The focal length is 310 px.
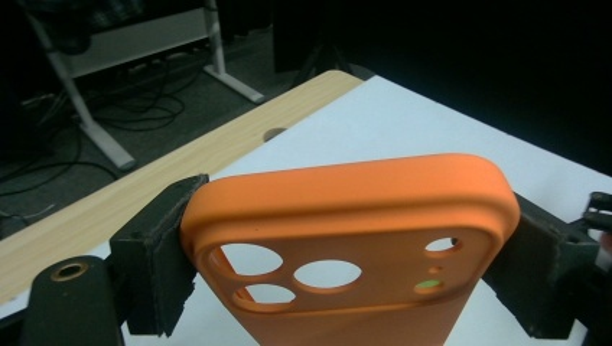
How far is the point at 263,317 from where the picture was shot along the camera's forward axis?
0.318 ft

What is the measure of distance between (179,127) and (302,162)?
4.319 ft

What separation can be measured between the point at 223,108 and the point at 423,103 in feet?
4.403

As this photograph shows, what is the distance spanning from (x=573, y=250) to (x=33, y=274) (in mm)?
425

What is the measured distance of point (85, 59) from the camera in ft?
4.411

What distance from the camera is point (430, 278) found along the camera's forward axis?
0.078 meters

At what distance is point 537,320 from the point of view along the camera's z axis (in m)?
0.070

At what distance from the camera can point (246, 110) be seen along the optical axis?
5.579 feet

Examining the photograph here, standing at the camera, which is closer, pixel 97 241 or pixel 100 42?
pixel 97 241

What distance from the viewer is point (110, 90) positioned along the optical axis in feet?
5.716

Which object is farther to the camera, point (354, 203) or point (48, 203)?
point (48, 203)

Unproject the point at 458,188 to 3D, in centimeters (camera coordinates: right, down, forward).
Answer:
(3.0, 0.3, 6.1)

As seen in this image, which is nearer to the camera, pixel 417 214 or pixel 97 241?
pixel 417 214

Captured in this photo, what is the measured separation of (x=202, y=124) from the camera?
1593 mm

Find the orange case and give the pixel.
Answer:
(347, 238)

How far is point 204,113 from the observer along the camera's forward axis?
1.656 metres

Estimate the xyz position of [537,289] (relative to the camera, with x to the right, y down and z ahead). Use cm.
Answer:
(5.2, 2.6, 6.9)

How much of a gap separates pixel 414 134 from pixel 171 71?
6.047 feet
